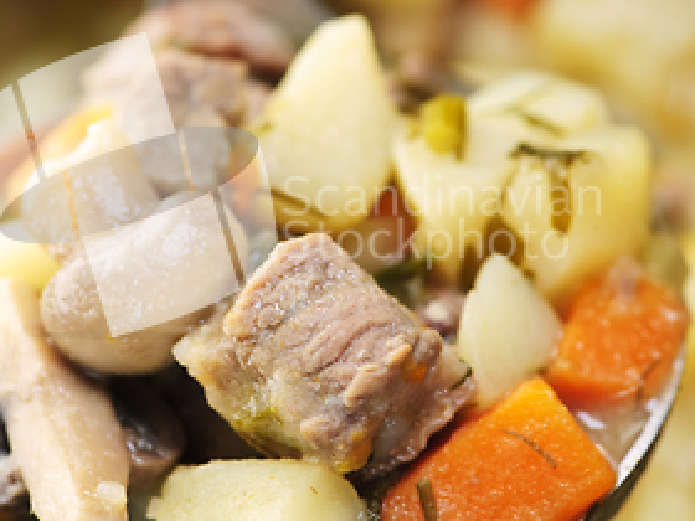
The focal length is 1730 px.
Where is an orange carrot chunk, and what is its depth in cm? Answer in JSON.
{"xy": [492, 492], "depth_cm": 19.2}
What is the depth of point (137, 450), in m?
0.193
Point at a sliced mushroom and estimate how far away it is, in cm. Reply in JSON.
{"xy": [43, 427], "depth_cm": 18.9}
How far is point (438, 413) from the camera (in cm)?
18.9
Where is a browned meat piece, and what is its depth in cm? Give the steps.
Location: (326, 363)
Opposite edges: (217, 318), (452, 415)
Apparent span = sqrt((452 - 217)**2 + (415 - 318)**2) = 254 px
Actual span ~ 2.7 cm
Distance from the camera = focal length * actual span / apparent span = 1730 * 2.7 / 254 = 18.4 cm
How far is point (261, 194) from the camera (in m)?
0.201
